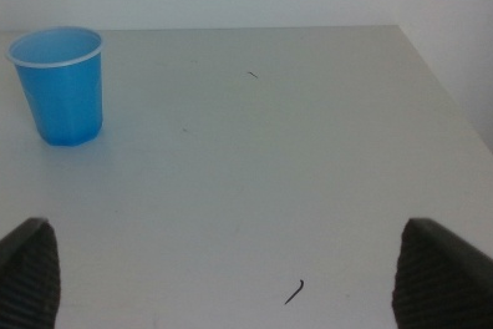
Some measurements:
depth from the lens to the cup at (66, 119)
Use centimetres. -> 42.9 centimetres.
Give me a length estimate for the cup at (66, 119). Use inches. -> 3.6 inches.
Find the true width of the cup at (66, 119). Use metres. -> 0.058 metres.
